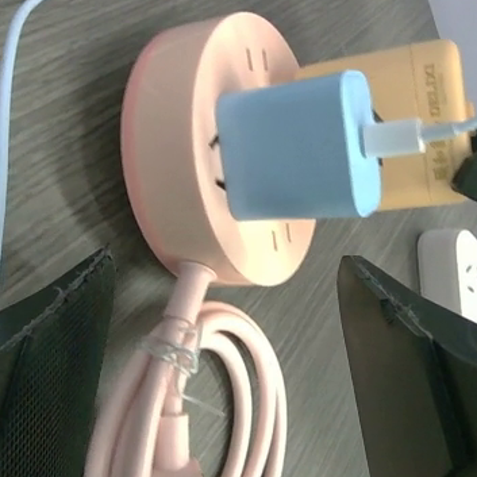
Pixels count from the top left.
will need to grip the light blue plug, how wide is it
=> Approximately 43 mm.
